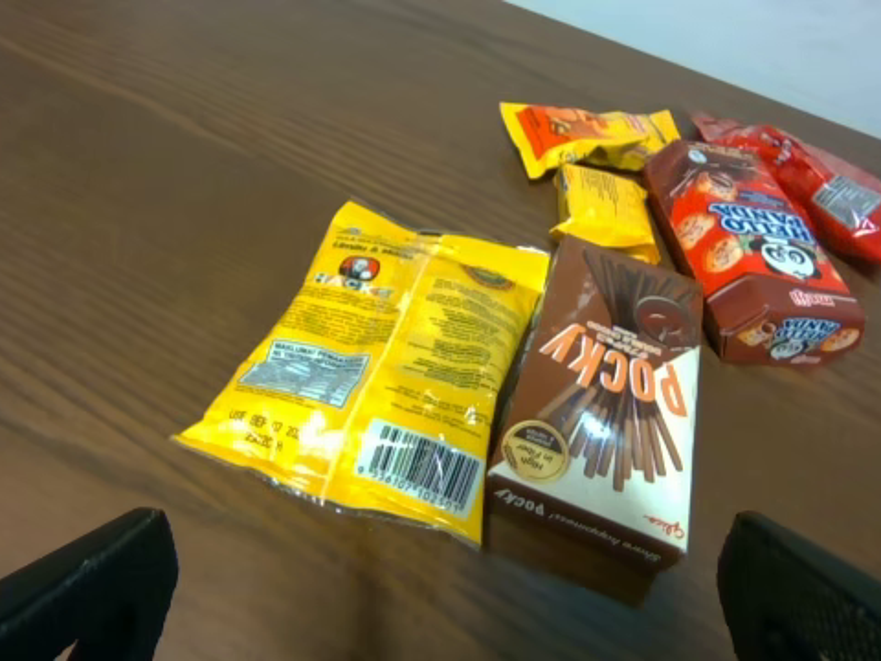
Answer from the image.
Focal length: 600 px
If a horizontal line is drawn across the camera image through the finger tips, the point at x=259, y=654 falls below it.
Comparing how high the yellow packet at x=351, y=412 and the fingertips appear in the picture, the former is higher.
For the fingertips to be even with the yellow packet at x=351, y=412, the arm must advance 110 mm.
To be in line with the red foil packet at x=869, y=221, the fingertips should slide 256 mm right.
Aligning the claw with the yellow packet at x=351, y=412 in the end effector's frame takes 32 mm left and 49 mm down.
